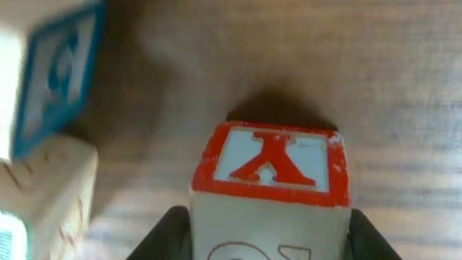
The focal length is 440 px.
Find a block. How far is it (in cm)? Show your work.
Position in the image: (269, 180)
Edge pixels: (191, 218), (348, 219)
Size in pixels = √((348 - 191)² + (219 - 218)²) = 157 px
Actual size ≈ 2.9 cm
Depth = focal length · actual size / size in pixels = 440 · 2.9 / 157 = 8.1 cm
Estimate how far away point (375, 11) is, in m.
0.095
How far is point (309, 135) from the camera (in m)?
0.101
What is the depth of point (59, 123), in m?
0.096
